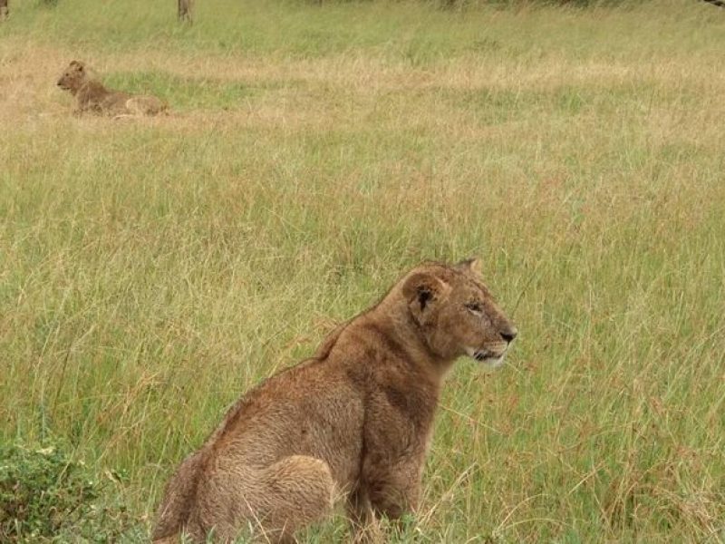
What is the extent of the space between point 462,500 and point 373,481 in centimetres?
71

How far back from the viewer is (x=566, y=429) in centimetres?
917

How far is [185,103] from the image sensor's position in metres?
31.1

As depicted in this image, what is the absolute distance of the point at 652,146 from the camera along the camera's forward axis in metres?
22.5

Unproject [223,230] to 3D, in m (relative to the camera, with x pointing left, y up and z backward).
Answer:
(0.79, 0.23, -14.71)

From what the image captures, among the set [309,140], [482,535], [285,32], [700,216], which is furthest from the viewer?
[285,32]

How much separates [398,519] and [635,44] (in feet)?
111

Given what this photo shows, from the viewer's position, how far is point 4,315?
10.7 meters

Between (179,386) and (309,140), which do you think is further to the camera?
(309,140)

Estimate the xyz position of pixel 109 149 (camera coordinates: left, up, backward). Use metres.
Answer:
(2.04, 0.99, -20.97)

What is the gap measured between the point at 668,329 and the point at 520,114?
55.1 ft

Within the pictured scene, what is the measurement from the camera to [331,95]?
30.4 meters

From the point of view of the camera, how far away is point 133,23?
4541 centimetres

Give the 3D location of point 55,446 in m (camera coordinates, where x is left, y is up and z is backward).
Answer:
(0.84, -0.48, -7.16)

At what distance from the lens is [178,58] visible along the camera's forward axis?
37156 mm

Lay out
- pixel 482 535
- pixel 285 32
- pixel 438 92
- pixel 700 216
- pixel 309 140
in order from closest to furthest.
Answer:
1. pixel 482 535
2. pixel 700 216
3. pixel 309 140
4. pixel 438 92
5. pixel 285 32

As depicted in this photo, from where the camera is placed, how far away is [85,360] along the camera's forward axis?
33.0 feet

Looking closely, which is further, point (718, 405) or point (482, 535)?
point (718, 405)

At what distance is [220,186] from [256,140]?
512 cm

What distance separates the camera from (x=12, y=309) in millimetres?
10828

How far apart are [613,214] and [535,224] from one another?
90 cm

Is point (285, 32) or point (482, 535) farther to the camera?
point (285, 32)

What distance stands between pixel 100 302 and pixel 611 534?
386cm
